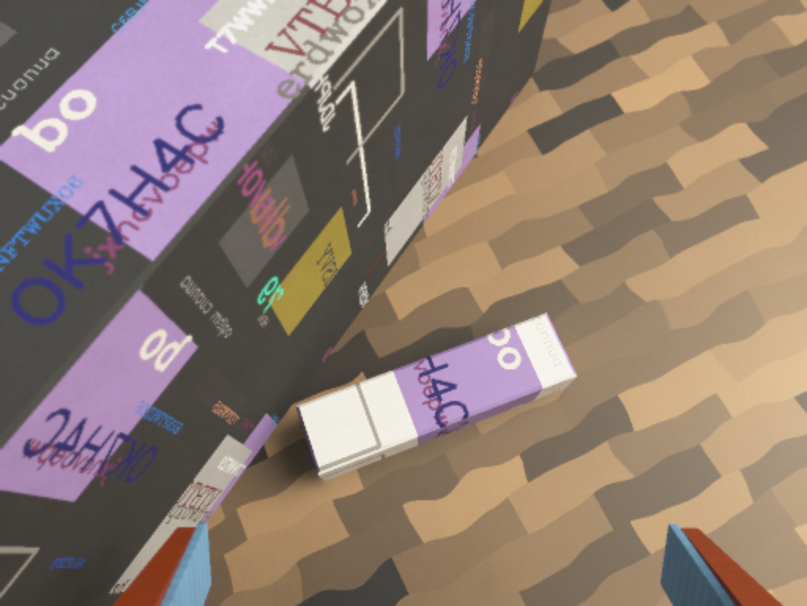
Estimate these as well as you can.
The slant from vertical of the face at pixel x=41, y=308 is 90°.
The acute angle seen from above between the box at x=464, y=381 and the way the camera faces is 72°.
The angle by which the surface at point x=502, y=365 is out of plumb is 90°.
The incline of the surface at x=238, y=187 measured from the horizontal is 89°.
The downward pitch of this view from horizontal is 69°.
